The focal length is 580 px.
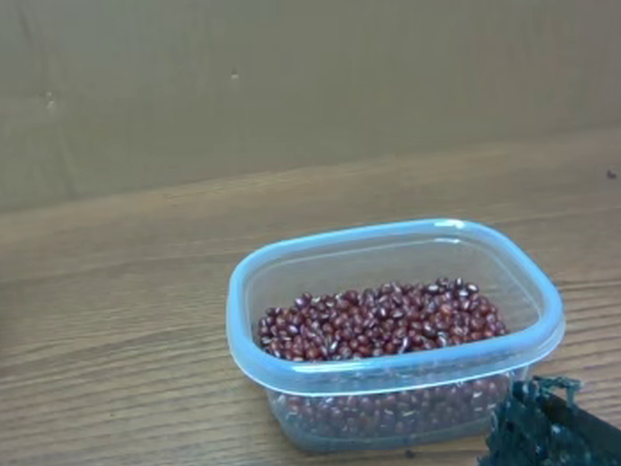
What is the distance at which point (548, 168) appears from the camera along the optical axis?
0.580 metres

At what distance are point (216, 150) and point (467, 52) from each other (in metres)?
0.276

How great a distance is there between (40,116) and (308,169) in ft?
0.954

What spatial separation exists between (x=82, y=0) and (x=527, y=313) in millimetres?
466

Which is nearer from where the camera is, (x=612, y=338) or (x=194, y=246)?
(x=612, y=338)

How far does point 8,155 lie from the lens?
580mm

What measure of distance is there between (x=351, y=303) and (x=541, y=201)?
25.3cm

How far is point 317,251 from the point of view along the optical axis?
35.5cm

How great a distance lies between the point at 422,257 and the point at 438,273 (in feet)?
0.044

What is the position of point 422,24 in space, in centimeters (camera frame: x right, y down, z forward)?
(10.9, -20.8, 58.5)

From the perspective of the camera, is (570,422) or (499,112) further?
(499,112)

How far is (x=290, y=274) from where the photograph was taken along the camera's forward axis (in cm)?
35.4

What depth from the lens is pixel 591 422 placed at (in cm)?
8.5

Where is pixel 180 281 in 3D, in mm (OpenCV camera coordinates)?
(-105, 39, 458)

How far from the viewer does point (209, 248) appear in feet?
1.638

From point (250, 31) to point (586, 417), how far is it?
0.532 metres

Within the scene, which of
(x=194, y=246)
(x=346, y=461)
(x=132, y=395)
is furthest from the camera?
(x=194, y=246)

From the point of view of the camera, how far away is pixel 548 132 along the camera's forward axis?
65.4cm

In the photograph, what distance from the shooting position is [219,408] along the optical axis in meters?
0.342

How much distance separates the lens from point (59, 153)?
1.931ft

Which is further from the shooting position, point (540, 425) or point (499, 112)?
point (499, 112)

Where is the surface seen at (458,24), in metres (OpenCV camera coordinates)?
(0.144, -0.208, 0.591)

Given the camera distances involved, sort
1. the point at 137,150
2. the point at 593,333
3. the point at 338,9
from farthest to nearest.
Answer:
the point at 137,150
the point at 338,9
the point at 593,333
